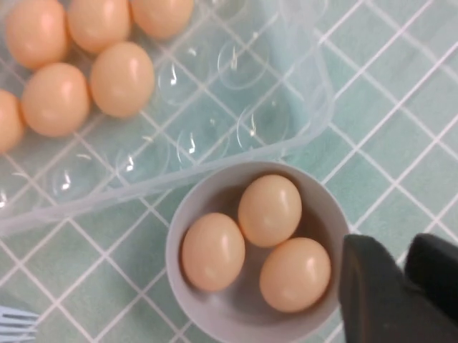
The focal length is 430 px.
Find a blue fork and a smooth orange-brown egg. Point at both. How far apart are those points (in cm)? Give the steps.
Blue fork: pixel (18, 323), depth ≈ 30.8 cm
Smooth orange-brown egg: pixel (37, 32), depth ≈ 31.0 cm
Offset across the image ≈ 20.6 cm
Depth offset = 31.0 - 30.8 = 0.2 cm
Total distance = sqrt(offset across the image^2 + depth offset^2) = sqrt(20.6^2 + 0.2^2) = 20.6 cm
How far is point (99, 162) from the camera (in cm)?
33.5
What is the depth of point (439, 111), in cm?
33.5
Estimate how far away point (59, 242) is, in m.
0.322
